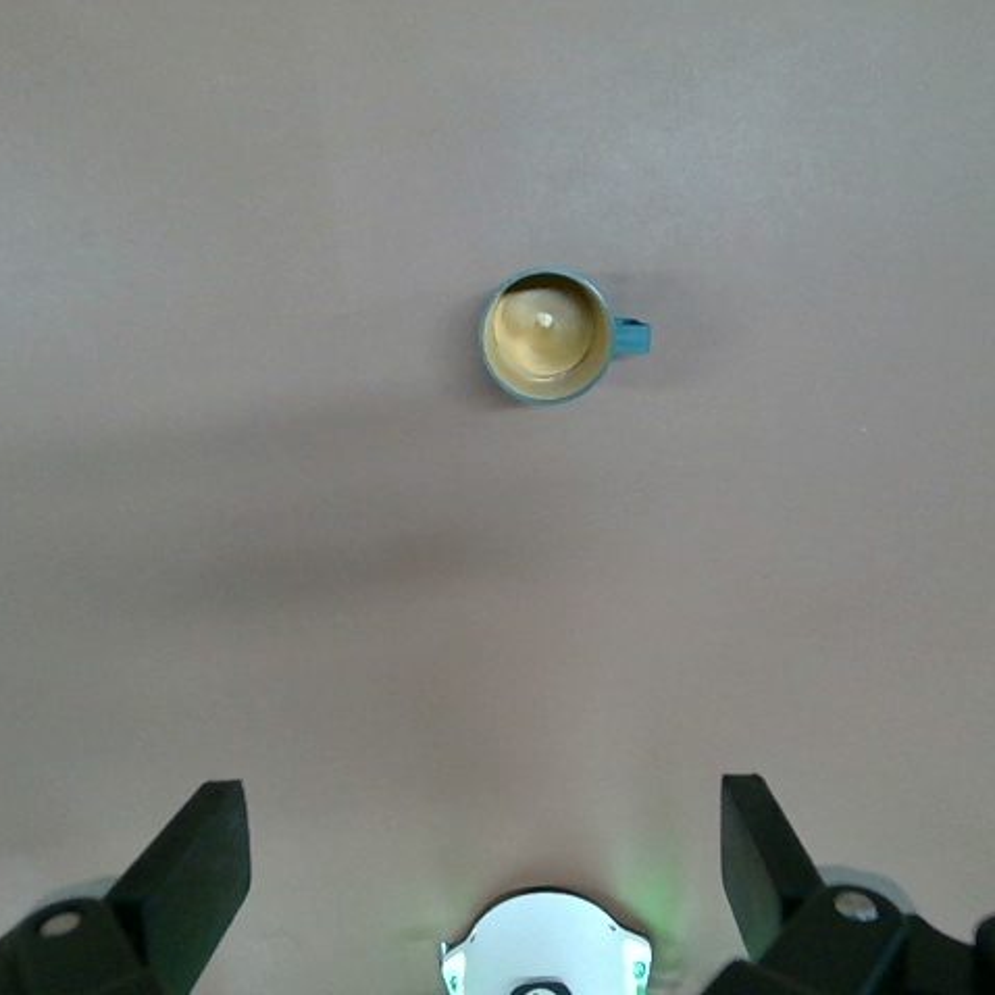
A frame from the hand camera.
<question>How far left/right must the TCP travel to sit in line with the cup? In centimetres, please.</question>
<answer>Right by 2.2 centimeters.</answer>
<question>Along the gripper's pointing direction, would the cup lie beyond a 20 centimeters advance? (Y/N)</question>
<answer>Y.</answer>
